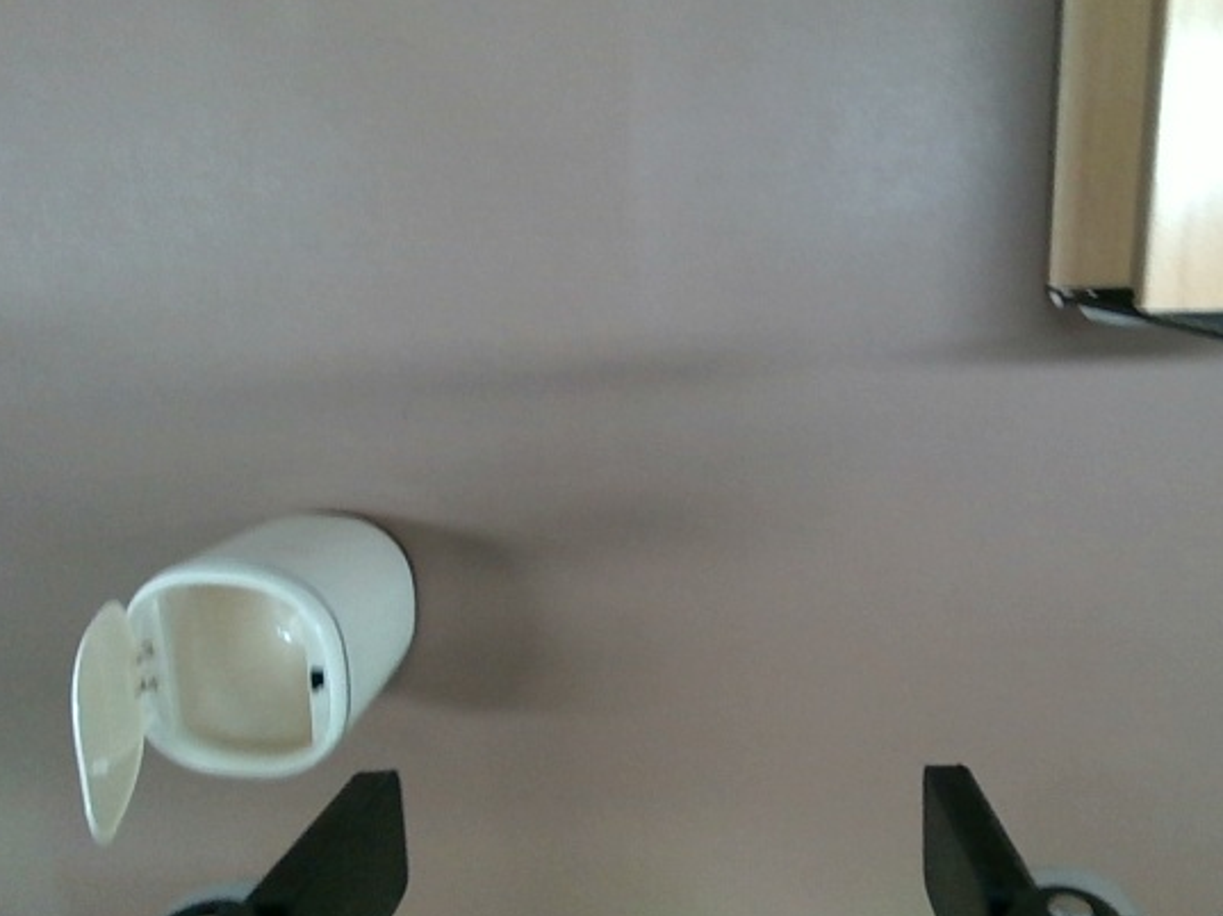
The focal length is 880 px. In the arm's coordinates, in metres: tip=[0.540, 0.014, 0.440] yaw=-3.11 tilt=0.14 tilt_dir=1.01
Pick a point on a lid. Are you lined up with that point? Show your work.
Lid: pixel (108, 712)
Spot straight below the gripper: (766, 378)
Gap right in the image ≈ -0.343 m
Gap up in the image ≈ -0.145 m
Image right, in the arm's axes = (cos(yaw), sin(yaw)) = (cos(-3.11), sin(-3.11)) = (-1.000, -0.032)
Image up, in the arm's axes = (-sin(yaw), cos(yaw)) = (0.032, -1.000)
Move = gap right × image right + gap up × image up = -0.343 × (-1.000, -0.032) + (-0.145) × (0.032, -1.000) = (0.338, 0.156) m
New position = tip + move = (0.540, 0.014) + (0.338, 0.156) = (0.878, 0.170) m
Length of the move = √(0.338² + 0.156²) = 0.372 m
Lined up (within 0.02 m)? 0.372 ≥ 0.02, so no
